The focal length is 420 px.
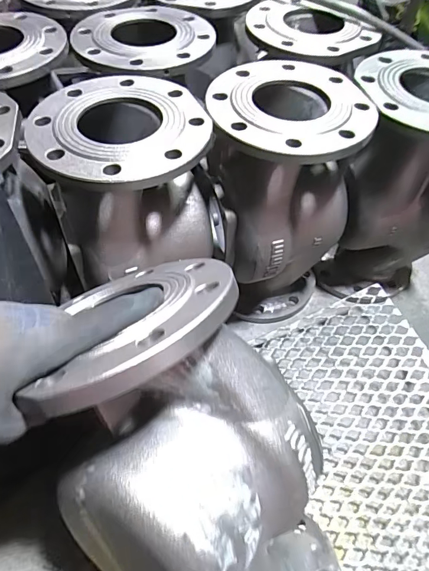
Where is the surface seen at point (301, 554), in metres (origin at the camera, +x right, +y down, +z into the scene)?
(0.097, 0.301, 0.466)

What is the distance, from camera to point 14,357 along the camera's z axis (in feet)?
0.841

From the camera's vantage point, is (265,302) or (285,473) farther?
(265,302)

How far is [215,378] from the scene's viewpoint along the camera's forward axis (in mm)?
337

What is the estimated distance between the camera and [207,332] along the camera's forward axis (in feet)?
0.910

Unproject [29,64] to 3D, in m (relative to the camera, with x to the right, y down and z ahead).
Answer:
(-0.251, -0.300, 0.564)

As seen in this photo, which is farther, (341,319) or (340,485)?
(341,319)

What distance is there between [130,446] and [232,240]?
33.3cm

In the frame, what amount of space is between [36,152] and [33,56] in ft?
0.704

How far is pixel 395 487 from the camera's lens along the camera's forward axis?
1.892ft

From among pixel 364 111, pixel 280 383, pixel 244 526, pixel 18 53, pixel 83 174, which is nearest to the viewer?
pixel 244 526

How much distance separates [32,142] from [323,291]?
1.829ft

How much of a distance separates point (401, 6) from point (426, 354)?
3.452 feet

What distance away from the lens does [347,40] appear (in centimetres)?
62.7

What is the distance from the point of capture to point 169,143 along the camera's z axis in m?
0.464

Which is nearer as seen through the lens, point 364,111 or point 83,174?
point 83,174

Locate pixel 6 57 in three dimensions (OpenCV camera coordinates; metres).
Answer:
(-0.283, -0.310, 0.566)

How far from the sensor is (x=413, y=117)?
512 millimetres

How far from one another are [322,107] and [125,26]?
33.6cm

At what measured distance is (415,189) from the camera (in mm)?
599

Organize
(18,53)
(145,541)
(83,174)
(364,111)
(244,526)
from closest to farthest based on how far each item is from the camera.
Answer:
(145,541) → (244,526) → (83,174) → (364,111) → (18,53)

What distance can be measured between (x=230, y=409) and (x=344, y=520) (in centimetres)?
35.1

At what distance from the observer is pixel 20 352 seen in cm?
26.0
